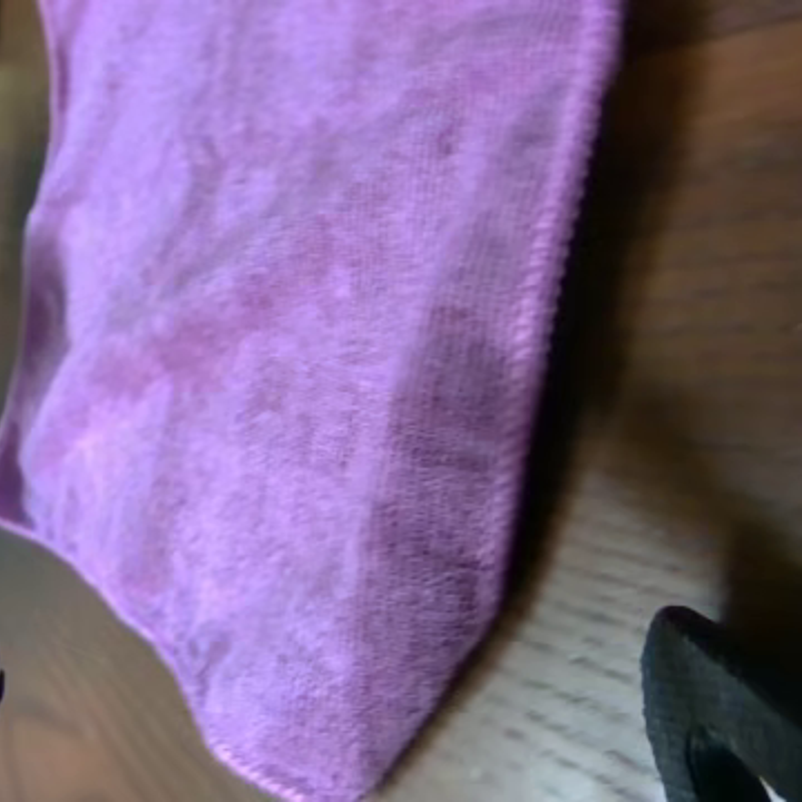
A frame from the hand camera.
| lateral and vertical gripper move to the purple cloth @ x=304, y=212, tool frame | 0.002 metres left and 0.040 metres up |
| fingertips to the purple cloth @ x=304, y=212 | 0.109 metres |
